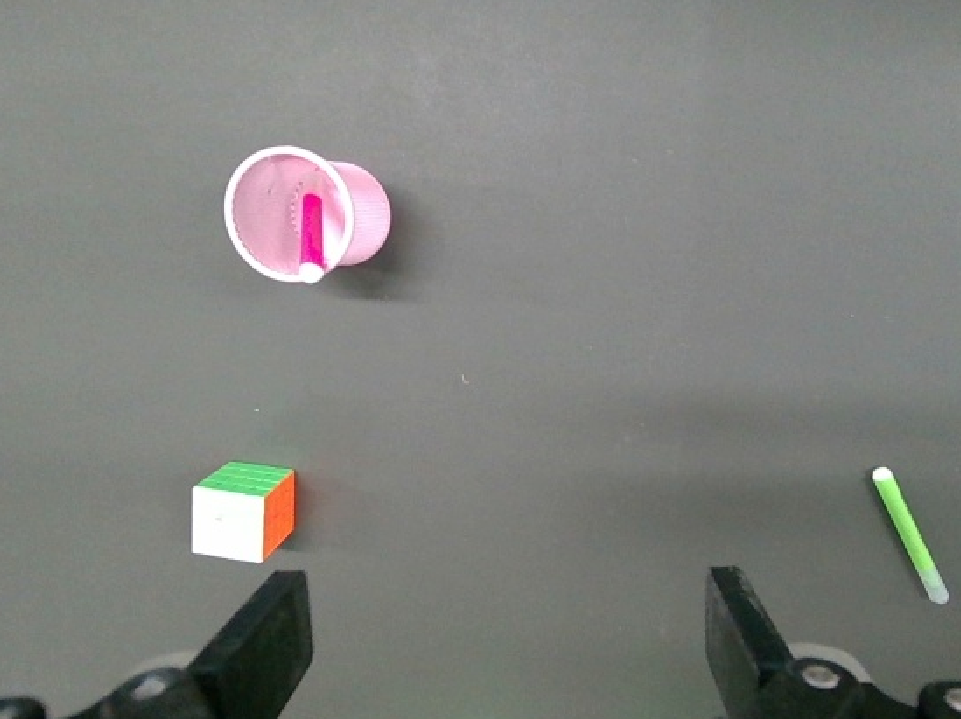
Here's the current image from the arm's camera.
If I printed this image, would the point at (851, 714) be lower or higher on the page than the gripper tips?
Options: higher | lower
lower
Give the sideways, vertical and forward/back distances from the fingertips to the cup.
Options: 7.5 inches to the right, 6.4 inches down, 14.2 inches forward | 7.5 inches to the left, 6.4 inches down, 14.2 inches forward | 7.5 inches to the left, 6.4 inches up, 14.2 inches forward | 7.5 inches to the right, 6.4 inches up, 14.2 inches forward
7.5 inches to the left, 6.4 inches up, 14.2 inches forward
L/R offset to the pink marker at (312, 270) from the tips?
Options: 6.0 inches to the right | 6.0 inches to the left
6.0 inches to the left
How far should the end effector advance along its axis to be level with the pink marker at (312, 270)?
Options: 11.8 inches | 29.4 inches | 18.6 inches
11.8 inches
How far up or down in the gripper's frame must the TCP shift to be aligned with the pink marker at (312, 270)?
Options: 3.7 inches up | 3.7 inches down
3.7 inches up
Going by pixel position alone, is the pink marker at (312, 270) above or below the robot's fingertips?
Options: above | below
above
